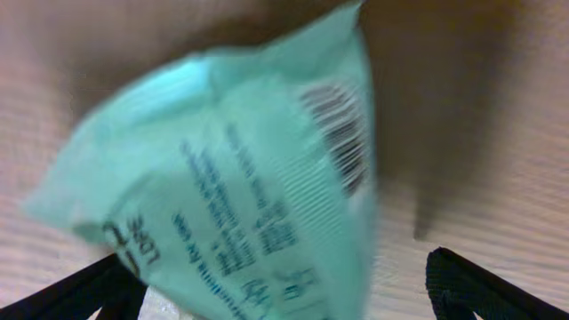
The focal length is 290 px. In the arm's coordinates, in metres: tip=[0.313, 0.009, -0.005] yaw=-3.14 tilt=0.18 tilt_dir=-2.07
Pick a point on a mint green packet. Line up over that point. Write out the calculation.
Mint green packet: pixel (210, 176)
Going straight down, the gripper lands at: (281, 242)
Offset right in the picture ≈ -0.016 m
Offset up in the picture ≈ 0.042 m
Picture right, in the arm's axes = (cos(yaw), sin(yaw)) = (cos(-3.14), sin(-3.14)) = (-1.000, -0.002)
Picture up, in the arm's axes = (-sin(yaw), cos(yaw)) = (0.002, -1.000)
Move = offset right · picture right + offset up · picture up = -0.016 · (-1.000, -0.002) + 0.042 · (0.002, -1.000) = (0.016, -0.042) m
New position = tip + move = (0.313, 0.009) + (0.016, -0.042) = (0.329, -0.033) m
Length of the move = √(0.016² + (-0.042)²) = 0.045 m
Lined up already (within 0.02 m)? 0.045 ≥ 0.02, so no
